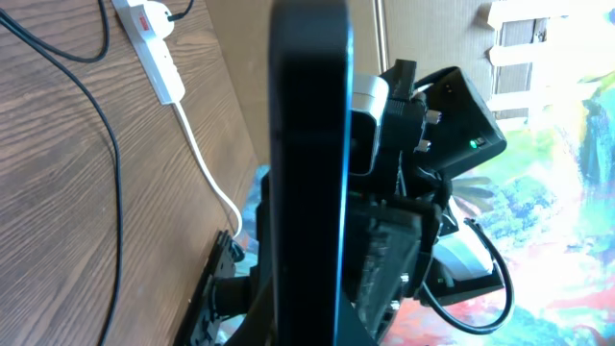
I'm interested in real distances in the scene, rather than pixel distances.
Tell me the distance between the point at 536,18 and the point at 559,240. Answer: 881 mm.
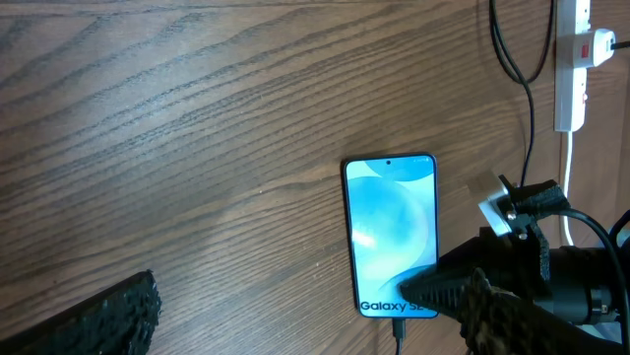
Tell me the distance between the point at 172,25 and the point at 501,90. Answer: 398 mm.
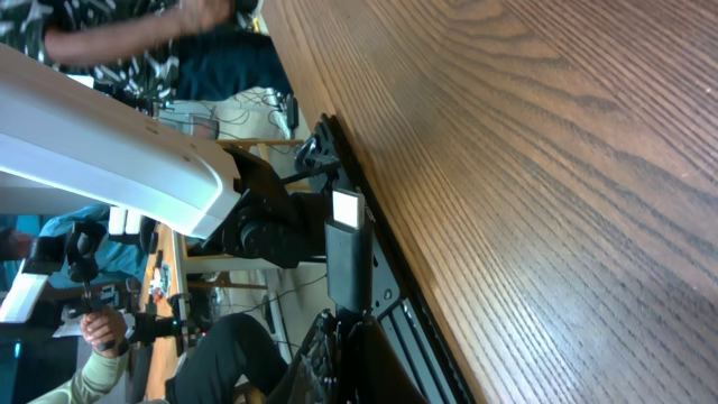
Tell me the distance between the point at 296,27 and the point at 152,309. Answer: 1573 mm.
